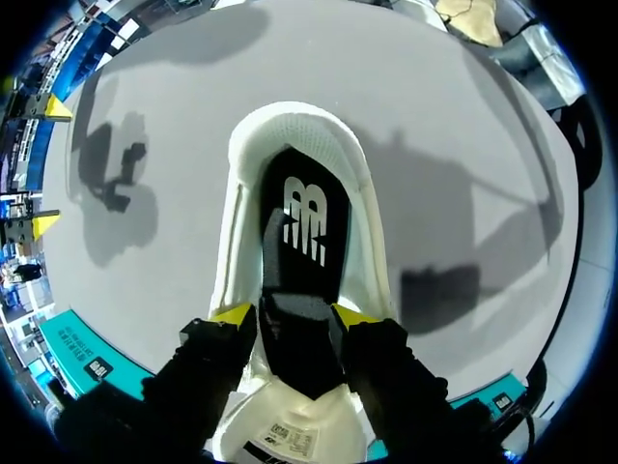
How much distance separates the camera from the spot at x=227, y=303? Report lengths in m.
0.097 metres from the camera.

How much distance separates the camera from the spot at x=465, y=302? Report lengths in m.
0.177 metres from the camera.

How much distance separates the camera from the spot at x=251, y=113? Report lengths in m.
0.166 metres from the camera.

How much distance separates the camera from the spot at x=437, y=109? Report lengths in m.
0.155 metres from the camera.

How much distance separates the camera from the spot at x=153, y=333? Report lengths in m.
0.205 metres from the camera.

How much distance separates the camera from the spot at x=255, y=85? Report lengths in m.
0.164 metres from the camera.

